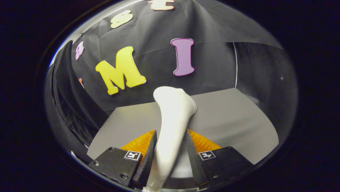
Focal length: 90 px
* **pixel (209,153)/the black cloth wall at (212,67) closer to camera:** pixel (209,153)
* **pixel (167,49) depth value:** 45.8 cm
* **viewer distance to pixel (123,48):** 40.3 cm
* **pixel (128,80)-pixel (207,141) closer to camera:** pixel (207,141)
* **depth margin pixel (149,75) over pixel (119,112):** 24.2 cm
